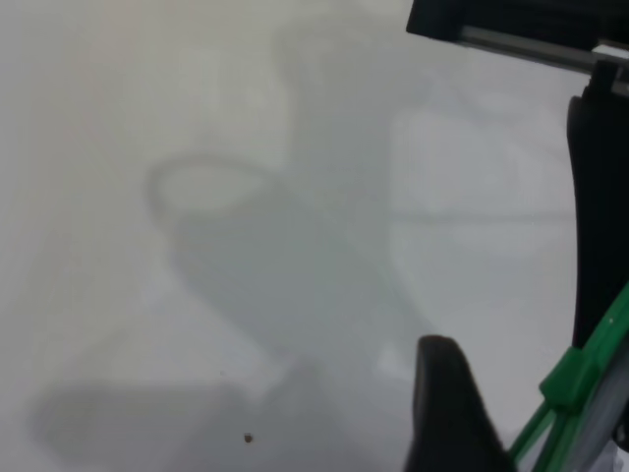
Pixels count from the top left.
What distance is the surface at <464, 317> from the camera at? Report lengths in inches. 13.9 in
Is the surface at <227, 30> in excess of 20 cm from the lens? Yes
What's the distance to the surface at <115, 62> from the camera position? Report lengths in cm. 33.2 cm
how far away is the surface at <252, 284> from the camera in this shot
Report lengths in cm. 31.9 cm
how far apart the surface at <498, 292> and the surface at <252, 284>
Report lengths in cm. 15.1 cm
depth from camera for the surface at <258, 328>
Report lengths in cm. 31.4 cm
